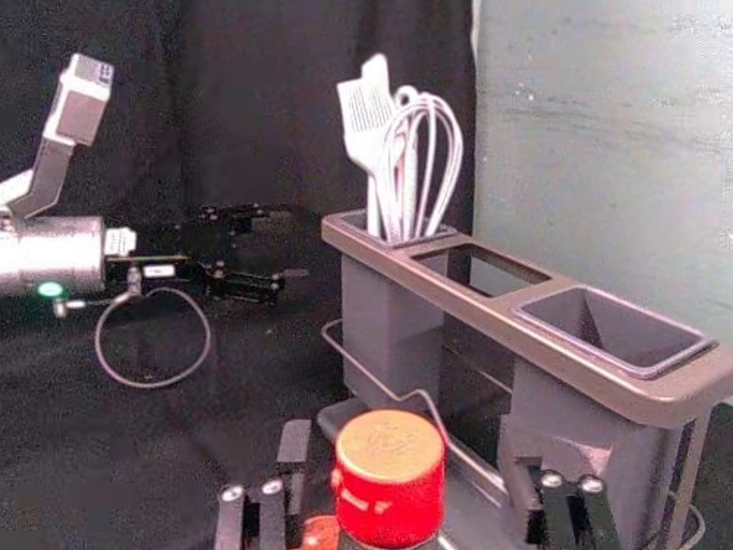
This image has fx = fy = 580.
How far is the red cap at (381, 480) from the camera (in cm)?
15.2
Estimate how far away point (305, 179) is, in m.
0.960
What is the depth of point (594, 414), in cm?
22.0
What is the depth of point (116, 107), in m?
0.786
